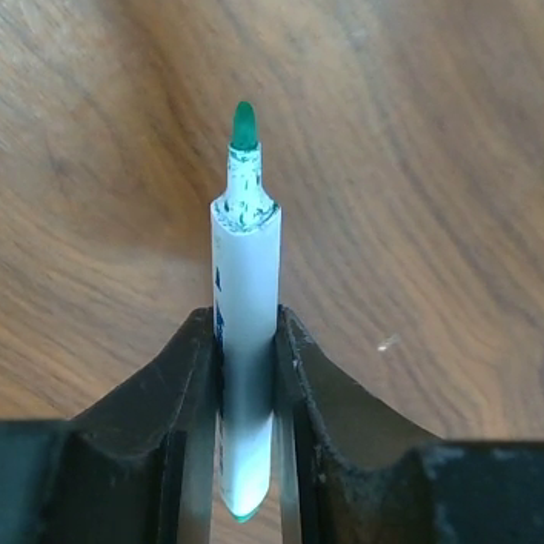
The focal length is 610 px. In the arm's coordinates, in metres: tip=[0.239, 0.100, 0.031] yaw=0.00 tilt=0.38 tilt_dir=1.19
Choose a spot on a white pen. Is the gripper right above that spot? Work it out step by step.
White pen: at (246, 245)
Going straight down, the gripper lands at: (244, 318)
Error right in the image ≈ -0.002 m
Error up in the image ≈ 0.035 m
Image right, in the arm's axes = (cos(yaw), sin(yaw)) = (cos(0.00), sin(0.00)) = (1.000, 0.000)
Image up, in the arm's axes = (-sin(yaw), cos(yaw)) = (0.000, 1.000)
Move = error right × image right + error up × image up = -0.002 × (1.000, 0.000) + 0.035 × (0.000, 1.000) = (-0.002, 0.035) m
Target = tip + move = (0.239, 0.100) + (-0.002, 0.035) = (0.237, 0.135) m
Length of the move = √((-0.002)² + 0.035²) = 0.035 m
Lined up (within 0.02 m)? 0.035 ≥ 0.02, so no
